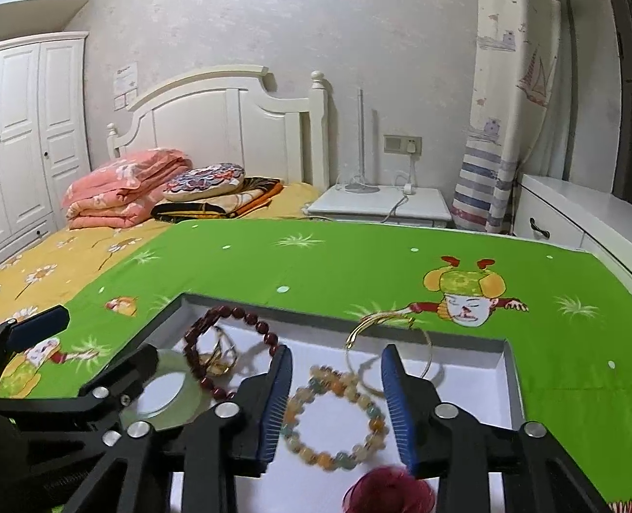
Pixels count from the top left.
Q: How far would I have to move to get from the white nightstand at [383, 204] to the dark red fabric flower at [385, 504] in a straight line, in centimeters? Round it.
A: Best guess: 108 centimeters.
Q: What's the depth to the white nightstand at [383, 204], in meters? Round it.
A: Roughly 1.11 meters.
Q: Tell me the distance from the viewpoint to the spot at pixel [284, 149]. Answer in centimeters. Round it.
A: The camera is 141 centimeters from the spot at pixel [284, 149].
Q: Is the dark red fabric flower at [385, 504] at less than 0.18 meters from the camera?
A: yes
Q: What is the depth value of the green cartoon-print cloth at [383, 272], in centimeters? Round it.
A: 35 centimeters, roughly.
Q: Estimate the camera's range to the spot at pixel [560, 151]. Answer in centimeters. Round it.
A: Somewhere near 66 centimeters.
